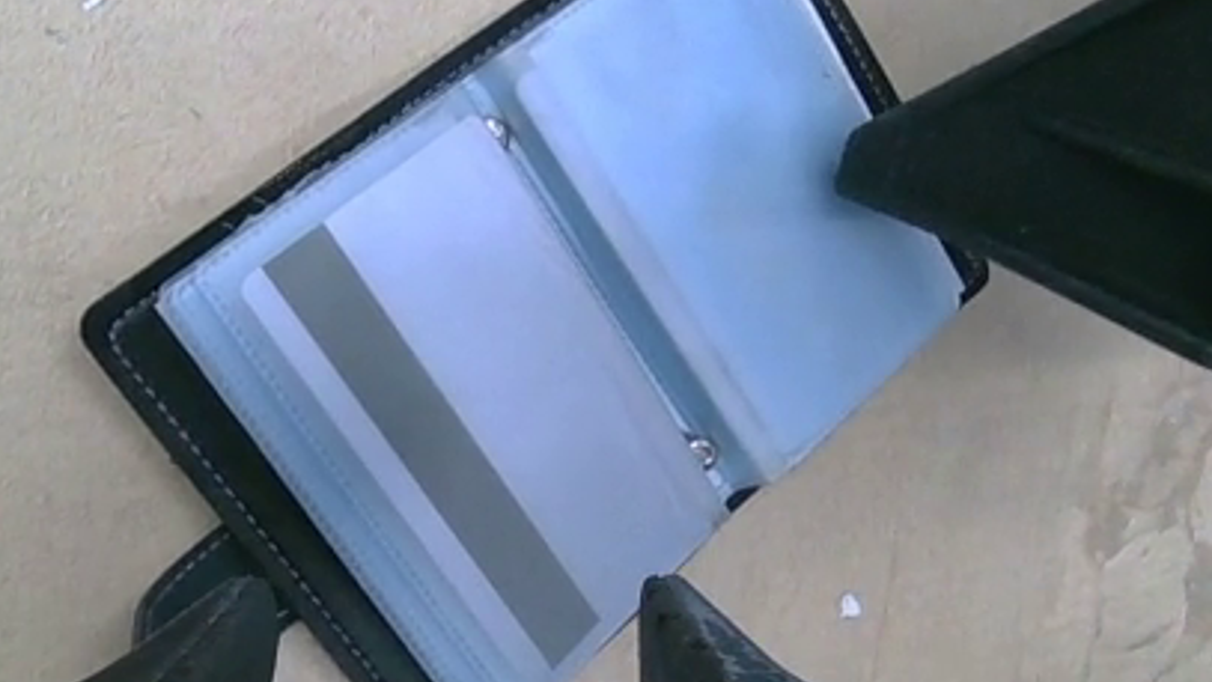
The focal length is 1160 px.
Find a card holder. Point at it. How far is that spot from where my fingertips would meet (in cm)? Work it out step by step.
Where the fingertips would meet: at (454, 604), depth: about 14.8 cm
Card holder: at (486, 361), depth: about 19.9 cm
Forward = object depth - fingertip depth = 19.9 - 14.8 = 5.1 cm
Right of the fingertips: about 0.3 cm
Down from the fingertips: about -3.3 cm
Total distance = sqrt(forward^2 + right^2 + down^2) = sqrt(5.1^2 + 0.3^2 + (-3.3)^2) = 6.1 cm
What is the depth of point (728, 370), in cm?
22.1
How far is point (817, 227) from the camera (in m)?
0.227
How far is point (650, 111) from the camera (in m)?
0.211
